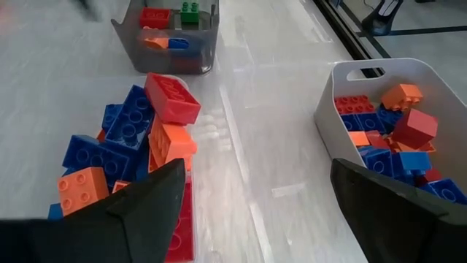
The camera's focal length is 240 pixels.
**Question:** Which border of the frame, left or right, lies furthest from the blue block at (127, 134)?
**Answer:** right

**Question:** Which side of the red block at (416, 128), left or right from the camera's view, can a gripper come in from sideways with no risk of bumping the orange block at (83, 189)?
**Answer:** right

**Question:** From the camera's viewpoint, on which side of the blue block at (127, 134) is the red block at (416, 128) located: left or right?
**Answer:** right

